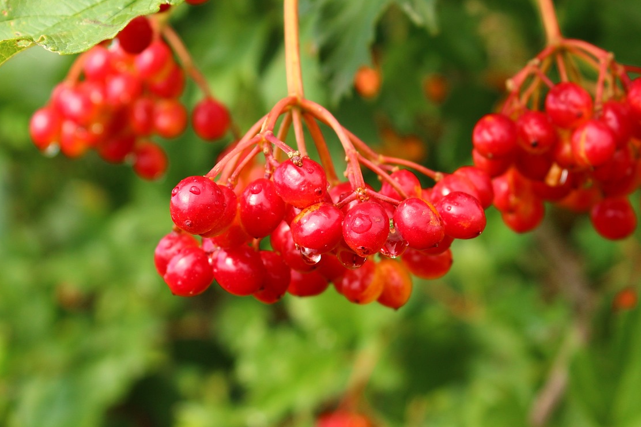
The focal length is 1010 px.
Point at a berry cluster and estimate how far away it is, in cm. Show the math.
Position in the image: (314, 217)
Edges: (175, 223), (488, 205)
Apparent size = sqrt((488 - 175)**2 + (223 - 205)**2) = 314 px
Real size ~ 4.9 cm
Depth = focal length * real size / apparent size = 1010 * 4.9 / 314 = 15.8 cm
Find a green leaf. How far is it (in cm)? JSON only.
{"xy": [369, 2], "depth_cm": 22.1}
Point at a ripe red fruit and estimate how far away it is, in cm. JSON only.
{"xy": [260, 208], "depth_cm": 15.5}
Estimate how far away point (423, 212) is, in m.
0.15
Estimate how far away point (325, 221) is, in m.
0.15
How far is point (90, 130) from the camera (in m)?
0.24
